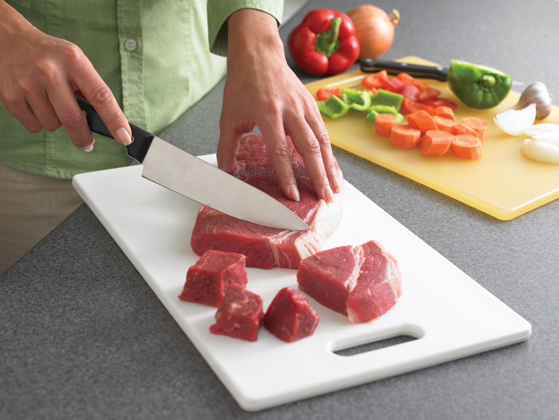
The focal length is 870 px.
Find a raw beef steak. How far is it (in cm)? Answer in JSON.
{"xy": [268, 237], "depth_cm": 80.3}
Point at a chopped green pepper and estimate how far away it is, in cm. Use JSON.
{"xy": [478, 84], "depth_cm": 109.5}
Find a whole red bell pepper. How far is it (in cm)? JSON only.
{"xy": [324, 42], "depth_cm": 121.7}
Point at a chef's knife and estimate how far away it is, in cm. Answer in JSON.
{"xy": [199, 179], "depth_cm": 82.4}
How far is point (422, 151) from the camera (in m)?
0.991
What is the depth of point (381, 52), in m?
1.275
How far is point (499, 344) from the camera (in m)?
0.746
